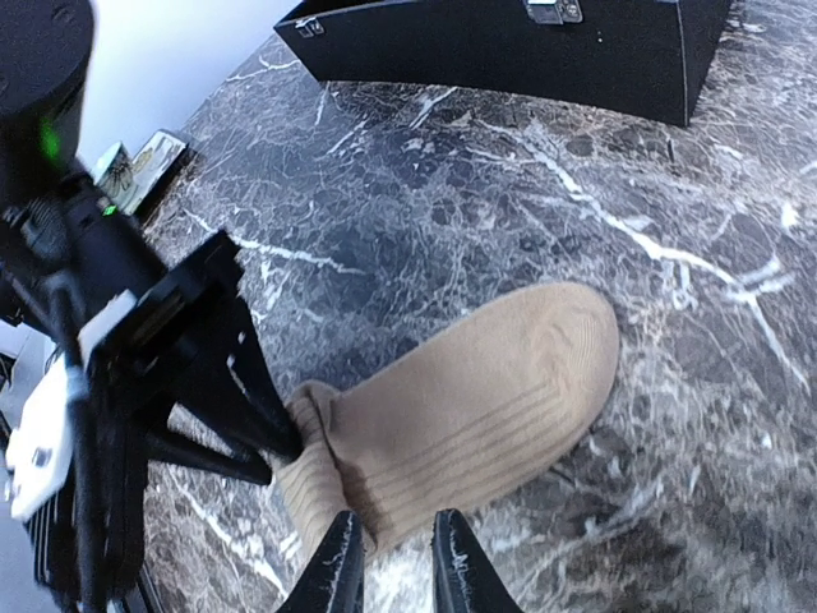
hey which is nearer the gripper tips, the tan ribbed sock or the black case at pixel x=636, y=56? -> The tan ribbed sock.
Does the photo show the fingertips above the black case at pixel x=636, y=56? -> No.
